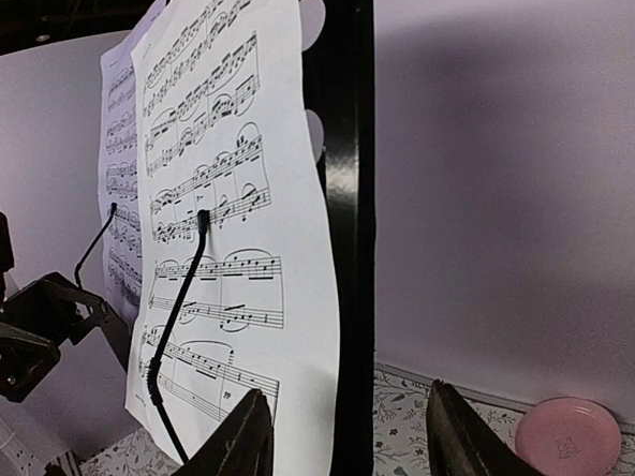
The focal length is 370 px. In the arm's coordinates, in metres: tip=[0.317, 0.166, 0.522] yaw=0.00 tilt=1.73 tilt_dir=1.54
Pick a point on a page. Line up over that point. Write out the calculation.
Page: at (225, 149)
Spot straight below the gripper: (369, 464)
Gap right in the picture ≈ -0.040 m
Gap up in the picture ≈ 0.082 m
Picture right, in the arm's axes = (cos(yaw), sin(yaw)) = (cos(0.00), sin(0.00)) = (1.000, 0.000)
Picture up, in the arm's axes = (-sin(yaw), cos(yaw)) = (0.000, 1.000)
Move = gap right * picture right + gap up * picture up = -0.040 * (1.000, 0.000) + 0.082 * (0.000, 1.000) = (-0.040, 0.082) m
Goal = tip + move = (0.317, 0.166) + (-0.040, 0.082) = (0.277, 0.248) m
Length of the move = sqrt((-0.040)^2 + 0.082^2) = 0.091 m
Lined up before moving (within 0.02 m)? 0.091 >= 0.02, so no
